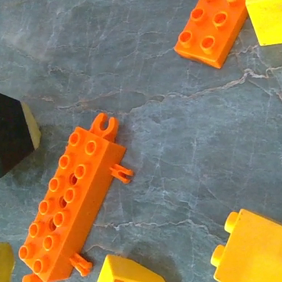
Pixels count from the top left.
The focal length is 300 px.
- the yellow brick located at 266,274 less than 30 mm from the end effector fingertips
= no
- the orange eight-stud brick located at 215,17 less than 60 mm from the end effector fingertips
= no
